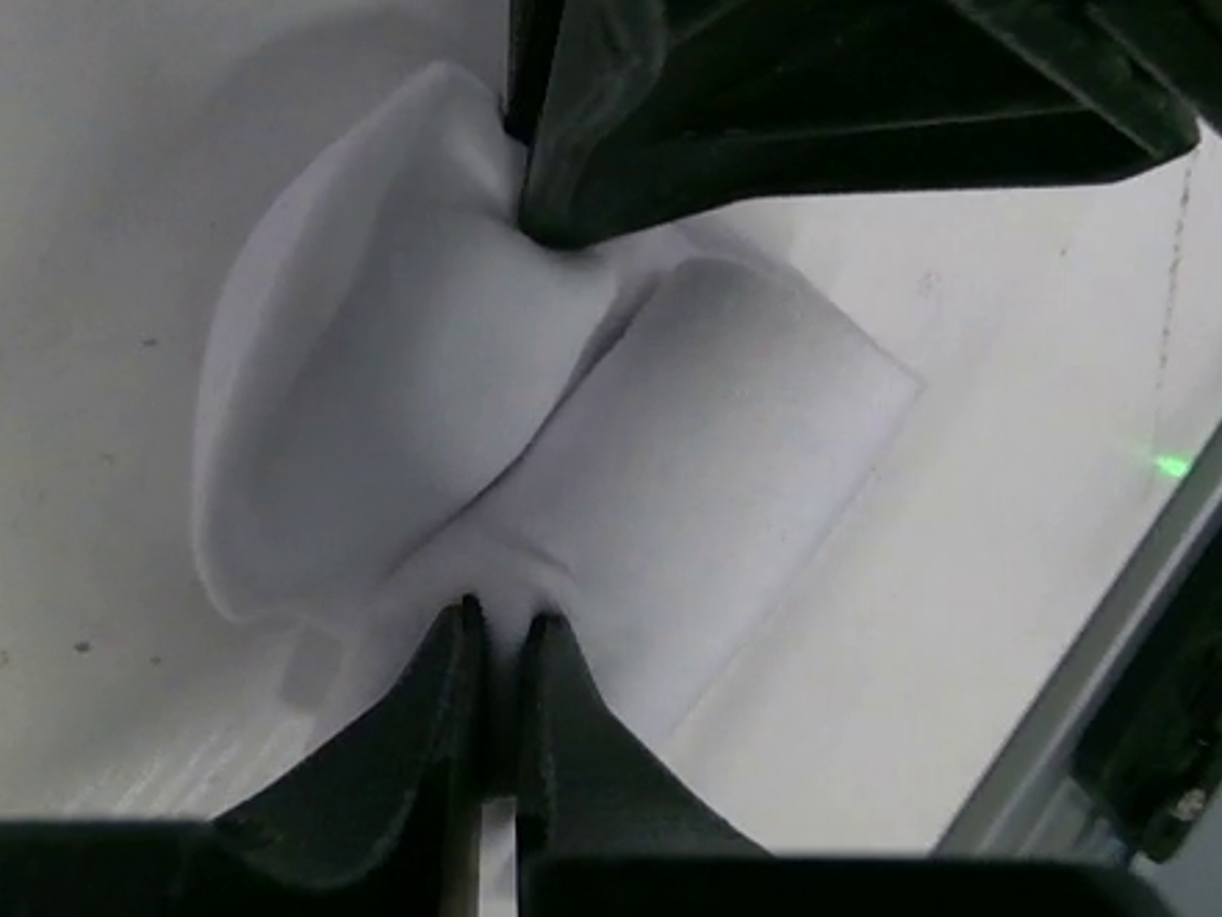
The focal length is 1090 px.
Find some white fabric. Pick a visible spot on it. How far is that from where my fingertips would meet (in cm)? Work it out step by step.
Where the fingertips would meet: at (512, 635), depth ~ 14.9 cm
White fabric: at (619, 436), depth ~ 14.6 cm
Forward = object depth - fingertip depth = 14.6 - 14.9 = -0.3 cm
Right of the fingertips ~ 1.4 cm
Down from the fingertips ~ -2.7 cm
Total distance = sqrt(forward**2 + right**2 + down**2) = sqrt((-0.3)**2 + 1.4**2 + (-2.7)**2) = 3.1 cm
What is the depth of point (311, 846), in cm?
7.2
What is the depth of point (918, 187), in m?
0.12
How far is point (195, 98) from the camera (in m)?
0.13
